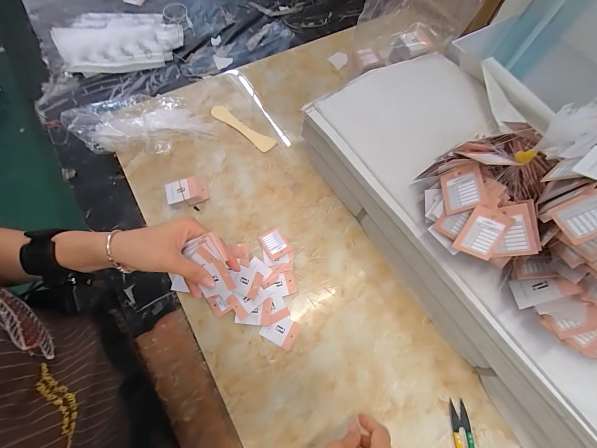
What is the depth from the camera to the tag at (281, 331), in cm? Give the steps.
Opposite edges: (261, 327), (292, 345)
Actual span across the line of sight ≈ 5.1 cm
Span in the image = √((292 − 261)² + (345 − 327)²) = 36 px
Focal length ≈ 270 px
Depth = focal length × actual span / span in the image = 270 × 5.1 / 36 = 38.2 cm
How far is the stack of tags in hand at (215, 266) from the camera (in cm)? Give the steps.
Opposite edges: (197, 236), (225, 293)
Actual span across the line of sight ≈ 7.6 cm
Span in the image = √((225 − 197)² + (293 − 236)²) = 64 px
Depth = focal length × actual span / span in the image = 270 × 7.6 / 64 = 32.1 cm
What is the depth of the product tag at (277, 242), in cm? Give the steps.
Opposite edges: (266, 232), (282, 256)
Actual span across the line of sight ≈ 4.6 cm
Span in the image = √((282 − 266)² + (256 − 232)²) = 29 px
Depth = focal length × actual span / span in the image = 270 × 4.6 / 29 = 42.8 cm
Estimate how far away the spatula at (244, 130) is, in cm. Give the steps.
Opposite edges: (211, 109), (272, 148)
Actual span across the line of sight ≈ 14.2 cm
Span in the image = √((272 − 211)² + (148 − 109)²) = 72 px
Depth = focal length × actual span / span in the image = 270 × 14.2 / 72 = 53.2 cm
